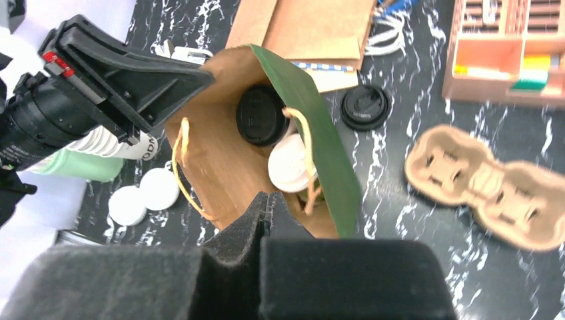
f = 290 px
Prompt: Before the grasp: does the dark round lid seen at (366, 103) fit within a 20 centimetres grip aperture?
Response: yes

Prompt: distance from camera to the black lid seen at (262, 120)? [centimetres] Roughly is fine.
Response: 40 centimetres

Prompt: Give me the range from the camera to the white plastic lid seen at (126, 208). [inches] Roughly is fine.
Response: 26 inches

